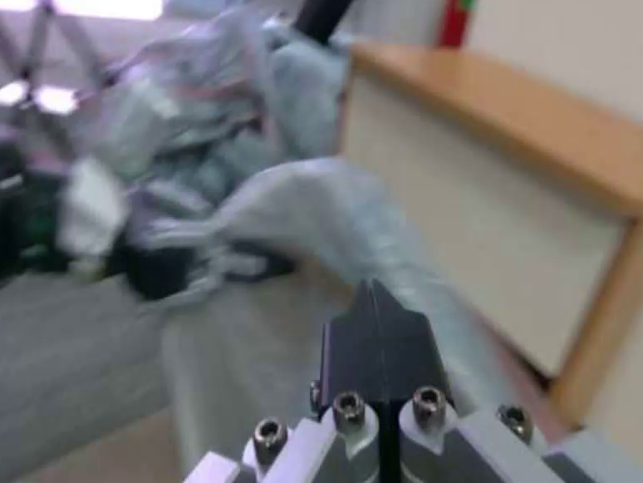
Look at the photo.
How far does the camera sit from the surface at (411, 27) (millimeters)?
1138
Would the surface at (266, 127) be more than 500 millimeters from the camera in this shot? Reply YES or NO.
YES
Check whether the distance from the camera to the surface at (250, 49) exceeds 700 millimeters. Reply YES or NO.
YES
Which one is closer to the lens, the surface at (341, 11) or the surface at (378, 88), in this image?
surface at (378, 88)
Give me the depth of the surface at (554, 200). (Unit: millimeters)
387
